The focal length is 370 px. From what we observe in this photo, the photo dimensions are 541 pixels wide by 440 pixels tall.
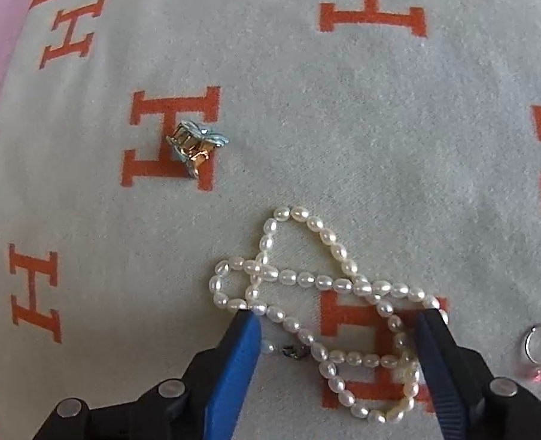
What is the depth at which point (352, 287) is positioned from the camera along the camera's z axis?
0.408 ft

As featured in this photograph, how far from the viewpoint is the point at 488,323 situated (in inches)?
4.36

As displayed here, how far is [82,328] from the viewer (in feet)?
0.502

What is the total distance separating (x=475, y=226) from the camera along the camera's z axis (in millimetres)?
116

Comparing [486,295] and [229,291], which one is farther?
[229,291]

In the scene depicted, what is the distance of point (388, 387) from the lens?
0.118 m

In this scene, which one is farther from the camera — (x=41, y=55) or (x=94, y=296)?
(x=41, y=55)

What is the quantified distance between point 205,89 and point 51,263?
0.371 feet

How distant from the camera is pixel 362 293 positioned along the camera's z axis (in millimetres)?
123

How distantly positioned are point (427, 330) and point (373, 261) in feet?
0.111

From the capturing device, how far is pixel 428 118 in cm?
12.4

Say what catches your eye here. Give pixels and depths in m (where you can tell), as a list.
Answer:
- tangled pearl necklace (325,297)
- cream blanket (409,129): 0.125 m

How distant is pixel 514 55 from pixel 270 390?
0.548ft

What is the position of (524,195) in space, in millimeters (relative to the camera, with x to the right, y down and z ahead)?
(92, -9, 112)

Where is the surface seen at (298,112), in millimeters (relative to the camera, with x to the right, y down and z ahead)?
(10, -41, 136)

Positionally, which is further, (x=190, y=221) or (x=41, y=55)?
(x=41, y=55)

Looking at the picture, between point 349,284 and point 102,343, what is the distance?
0.114 metres

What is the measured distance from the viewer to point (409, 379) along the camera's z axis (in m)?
0.116
